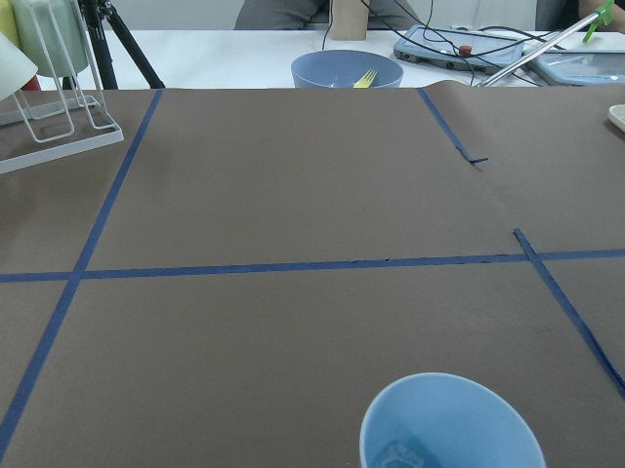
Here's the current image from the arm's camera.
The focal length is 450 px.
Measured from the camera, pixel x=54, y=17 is 49.9 centimeters away.
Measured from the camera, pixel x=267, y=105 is 74.5 centimeters away.
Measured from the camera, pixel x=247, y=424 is 28.2 centimeters away.
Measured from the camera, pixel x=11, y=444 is 26.9 centimeters away.
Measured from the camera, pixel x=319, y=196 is 51.3 centimeters away.
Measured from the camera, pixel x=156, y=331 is 34.5 centimeters away.
